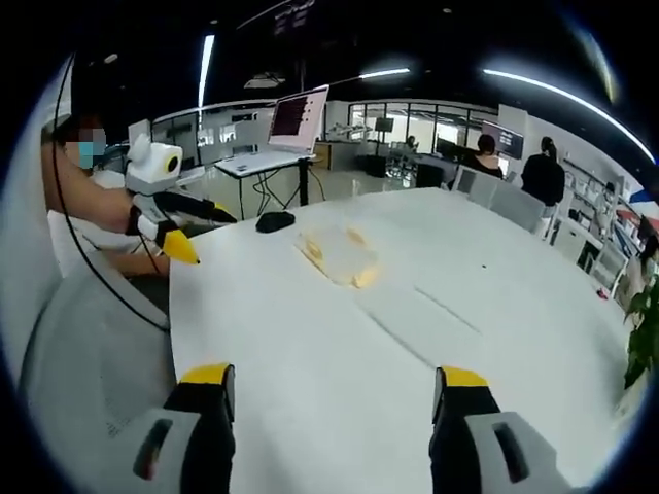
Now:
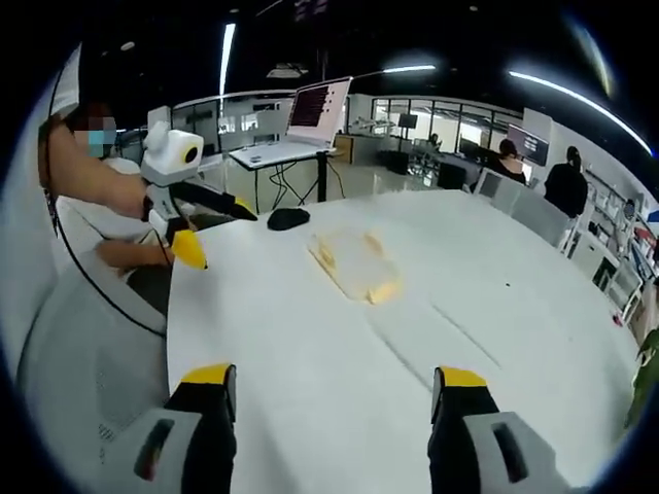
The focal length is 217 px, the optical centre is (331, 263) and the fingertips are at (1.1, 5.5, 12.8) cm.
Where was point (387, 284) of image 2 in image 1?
[371, 270]
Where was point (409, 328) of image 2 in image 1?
[394, 307]
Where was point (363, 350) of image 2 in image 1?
[354, 327]
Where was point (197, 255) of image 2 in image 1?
[189, 253]
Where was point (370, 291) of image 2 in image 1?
[355, 277]
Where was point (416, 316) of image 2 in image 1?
[400, 297]
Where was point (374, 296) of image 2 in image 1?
[359, 281]
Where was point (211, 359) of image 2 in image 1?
[208, 359]
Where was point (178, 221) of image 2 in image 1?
[168, 223]
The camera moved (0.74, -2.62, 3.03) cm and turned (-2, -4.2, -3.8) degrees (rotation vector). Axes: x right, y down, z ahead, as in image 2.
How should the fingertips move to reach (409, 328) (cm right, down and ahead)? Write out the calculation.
Match in image 1: (394, 307)
Lens distortion: too large to triangulate
Estimated depth ≈ 26.9 cm
Right of the camera ≈ 10.5 cm
Down from the camera ≈ 8.8 cm
Offset = (right, down, depth) - fingertips = (10.5, 8.8, 26.9) - (1.1, 5.5, 12.8) = (9.4, 3.3, 14.1) cm
Would closing now pinch that exact spot? no
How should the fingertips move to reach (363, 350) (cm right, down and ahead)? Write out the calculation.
Match in image 1: (354, 327)
Lens distortion: too large to triangulate
Estimated depth ≈ 24.3 cm
Right of the camera ≈ 3.9 cm
Down from the camera ≈ 10.4 cm
Offset = (right, down, depth) - fingertips = (3.9, 10.4, 24.3) - (1.1, 5.5, 12.8) = (2.8, 4.9, 11.5) cm
Would closing now pinch that exact spot? no
